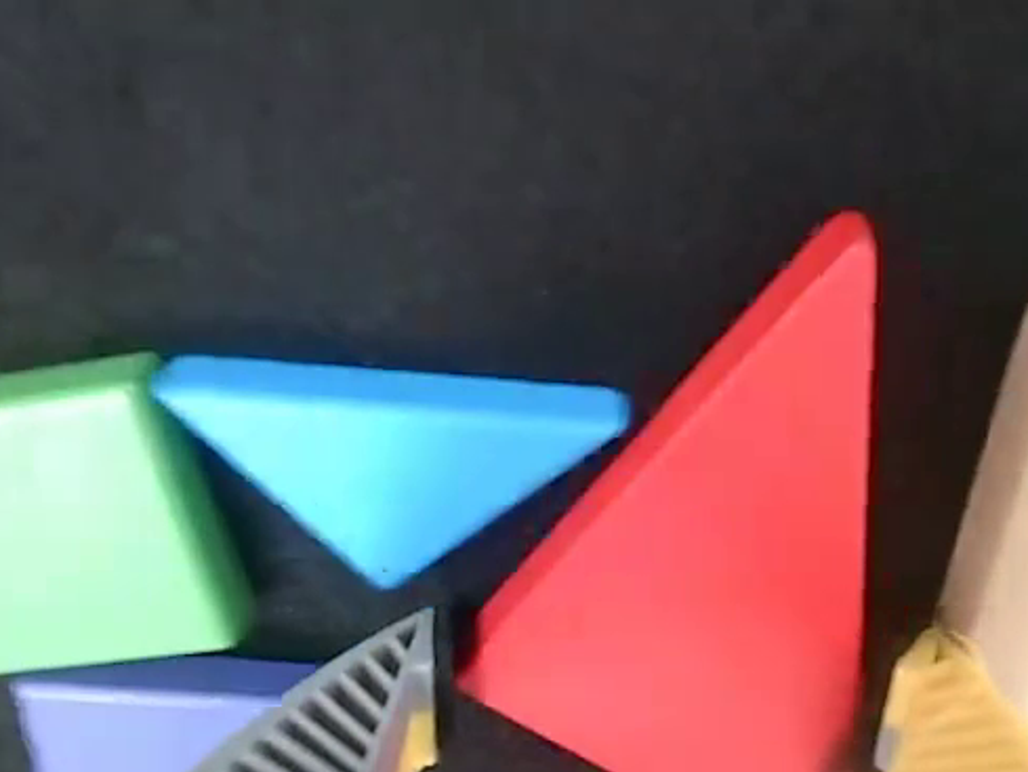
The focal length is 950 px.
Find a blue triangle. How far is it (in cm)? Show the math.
Pixel: (392, 453)
Opposite edges: (377, 587), (394, 371)
Span in the image = sqrt((394 - 377)**2 + (587 - 371)**2) = 217 px
True span ~ 2.7 cm
Depth = focal length * true span / span in the image = 950 * 2.7 / 217 = 11.8 cm
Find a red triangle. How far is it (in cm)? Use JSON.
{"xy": [728, 569], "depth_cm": 11.7}
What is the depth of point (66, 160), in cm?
9.9
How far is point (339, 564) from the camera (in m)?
0.126
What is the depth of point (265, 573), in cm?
12.6
